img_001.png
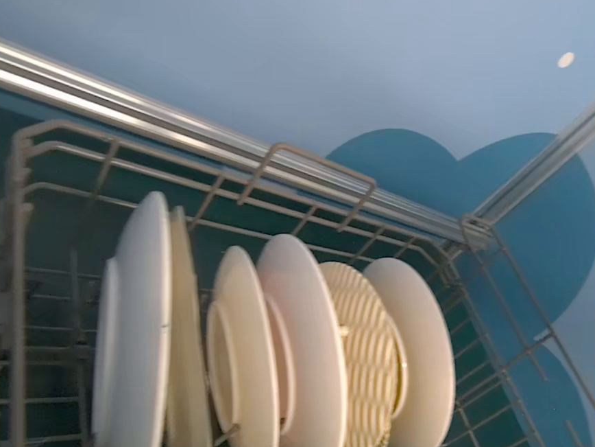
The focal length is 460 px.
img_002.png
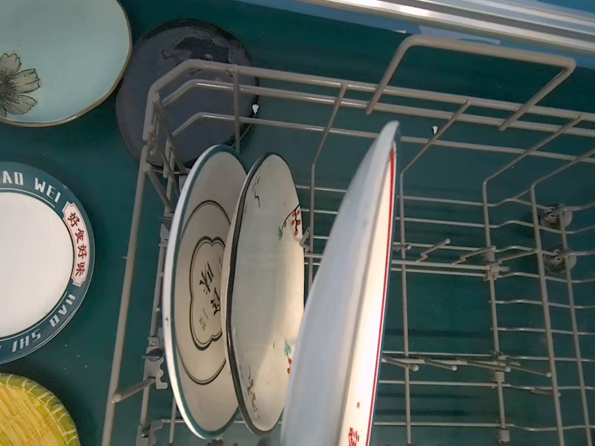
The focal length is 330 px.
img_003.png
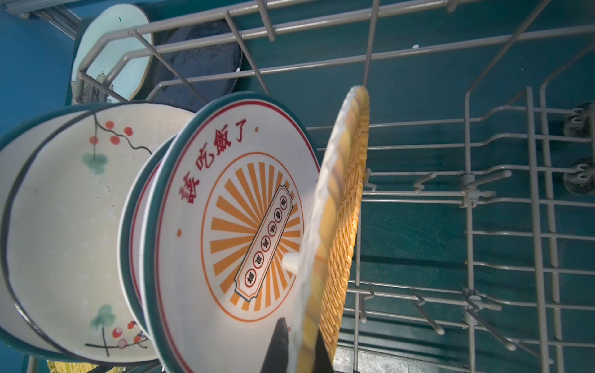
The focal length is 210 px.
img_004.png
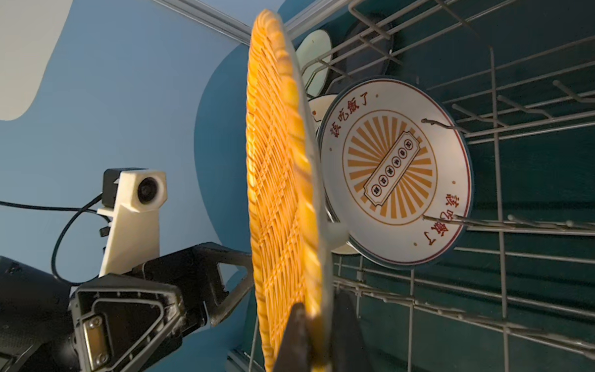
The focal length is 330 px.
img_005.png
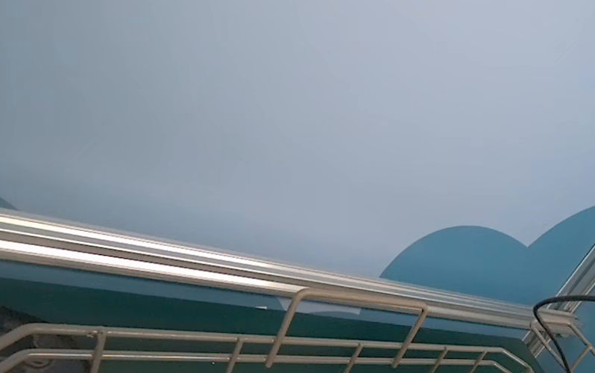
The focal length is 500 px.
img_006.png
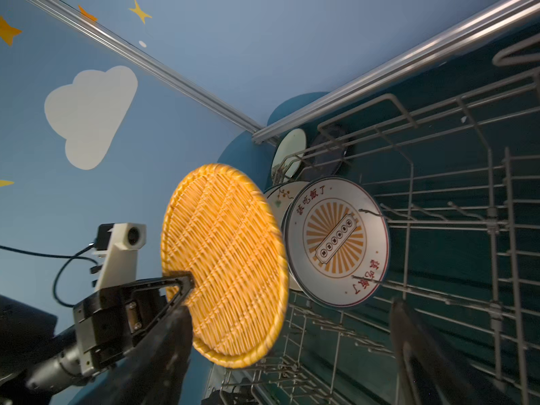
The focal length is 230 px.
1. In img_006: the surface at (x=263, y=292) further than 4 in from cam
yes
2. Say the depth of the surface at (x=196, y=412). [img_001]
That's 9.7 in.
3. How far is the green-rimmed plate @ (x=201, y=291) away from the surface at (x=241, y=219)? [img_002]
Just about 1.9 in.
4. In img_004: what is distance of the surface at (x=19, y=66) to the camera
I'd say 24.5 in.
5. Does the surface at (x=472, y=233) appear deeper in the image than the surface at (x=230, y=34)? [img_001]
yes
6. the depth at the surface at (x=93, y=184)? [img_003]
Depth: 5.9 in.
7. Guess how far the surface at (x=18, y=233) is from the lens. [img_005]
Close to 20.2 in.
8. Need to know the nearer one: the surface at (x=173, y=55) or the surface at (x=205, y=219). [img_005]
That's the surface at (x=173, y=55).
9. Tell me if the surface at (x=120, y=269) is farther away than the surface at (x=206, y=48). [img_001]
no
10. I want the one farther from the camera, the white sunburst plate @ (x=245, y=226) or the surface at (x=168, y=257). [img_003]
I'd go with the white sunburst plate @ (x=245, y=226).
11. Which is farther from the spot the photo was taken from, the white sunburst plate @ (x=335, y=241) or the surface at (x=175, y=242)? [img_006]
The white sunburst plate @ (x=335, y=241) is the farther one.
